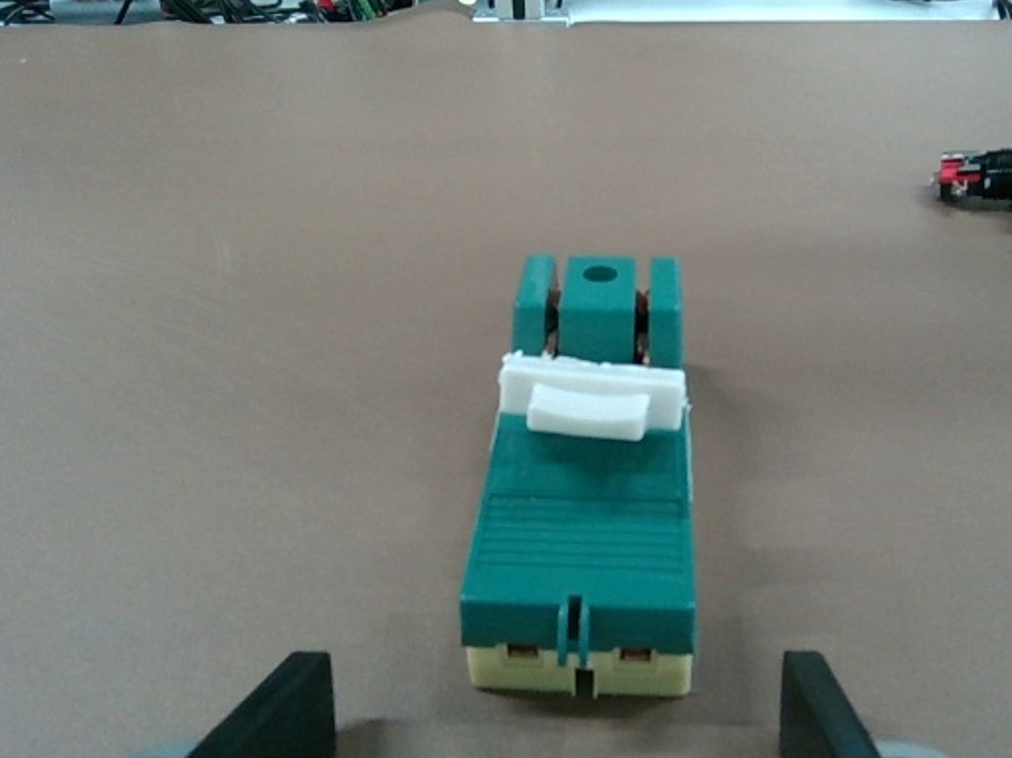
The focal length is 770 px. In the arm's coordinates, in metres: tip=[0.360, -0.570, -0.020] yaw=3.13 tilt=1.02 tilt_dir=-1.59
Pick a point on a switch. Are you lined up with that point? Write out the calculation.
Switch: pixel (581, 519)
Where the gripper would land, going straight down: (558, 698)
Offset right in the picture ≈ 0.006 m
Offset up in the picture ≈ 0.014 m
Picture right, in the arm's axes = (cos(yaw), sin(yaw)) = (cos(3.13), sin(3.13)) = (-1.000, 0.012)
Picture up, in the arm's axes = (-sin(yaw), cos(yaw)) = (-0.012, -1.000)
Move = offset right × picture right + offset up × picture up = 0.006 × (-1.000, 0.012) + 0.014 × (-0.012, -1.000) = (-0.006, -0.014) m
Target = tip + move = (0.360, -0.570) + (-0.006, -0.014) = (0.354, -0.584) m
Distance to move = √((-0.006)² + (-0.014)²) = 0.015 m
Lined up (within 0.02 m)? 0.015 < 0.02, so yes
